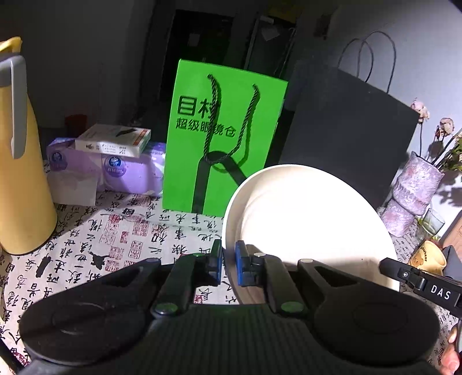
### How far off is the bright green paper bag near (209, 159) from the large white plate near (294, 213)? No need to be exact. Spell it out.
one hundred ninety-three millimetres

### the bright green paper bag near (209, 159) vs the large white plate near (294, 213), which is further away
the bright green paper bag

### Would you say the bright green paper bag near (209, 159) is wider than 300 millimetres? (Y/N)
N

